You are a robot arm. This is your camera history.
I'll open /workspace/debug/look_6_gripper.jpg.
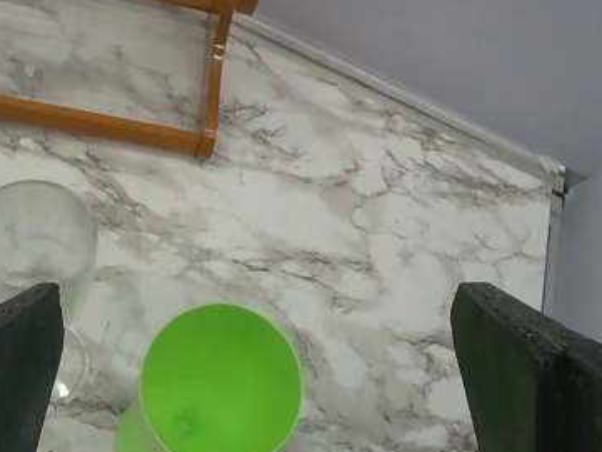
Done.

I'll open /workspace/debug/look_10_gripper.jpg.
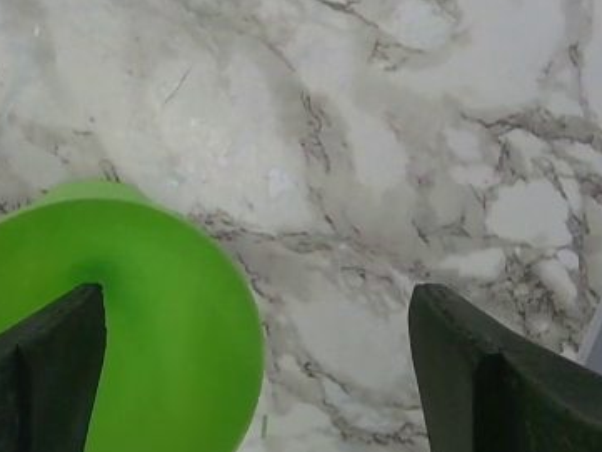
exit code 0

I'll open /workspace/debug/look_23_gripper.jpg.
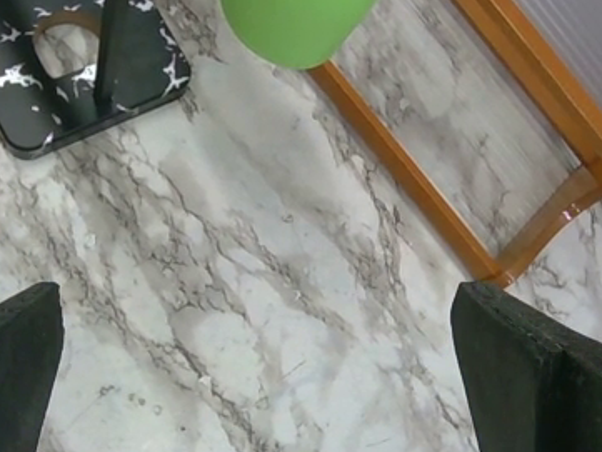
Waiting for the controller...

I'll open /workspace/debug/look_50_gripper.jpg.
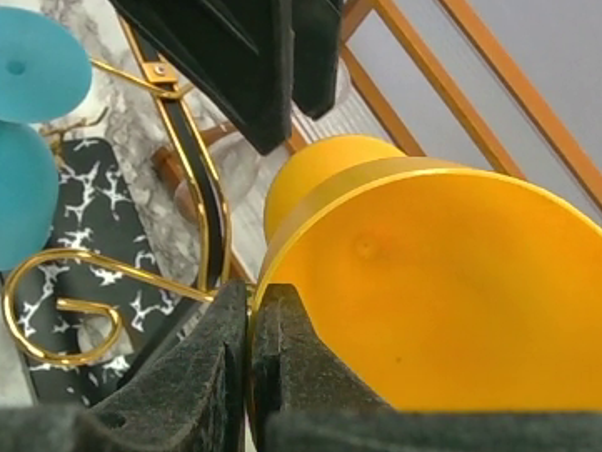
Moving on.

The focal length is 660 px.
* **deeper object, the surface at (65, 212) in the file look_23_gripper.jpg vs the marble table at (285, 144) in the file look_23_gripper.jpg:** The marble table at (285, 144) in the file look_23_gripper.jpg
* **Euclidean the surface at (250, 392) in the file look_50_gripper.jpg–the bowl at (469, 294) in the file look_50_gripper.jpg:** 8.7 cm
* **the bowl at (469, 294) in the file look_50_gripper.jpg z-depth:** 17.7 cm
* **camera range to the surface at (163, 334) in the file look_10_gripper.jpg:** 16.3 cm
